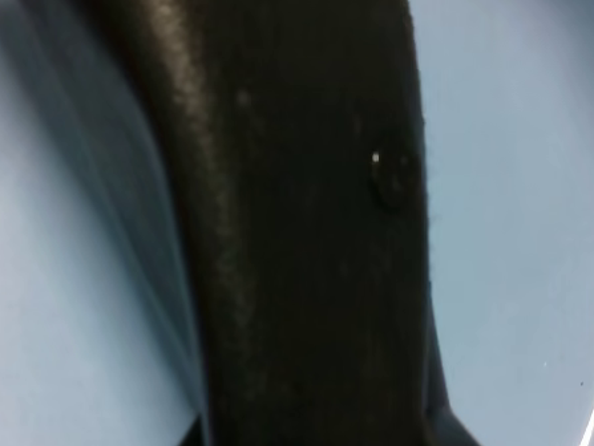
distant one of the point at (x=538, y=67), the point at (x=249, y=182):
the point at (x=538, y=67)
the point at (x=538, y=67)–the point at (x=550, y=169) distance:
2.6 cm
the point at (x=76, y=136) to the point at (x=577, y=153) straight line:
12.4 cm
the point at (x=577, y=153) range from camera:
20.9 cm
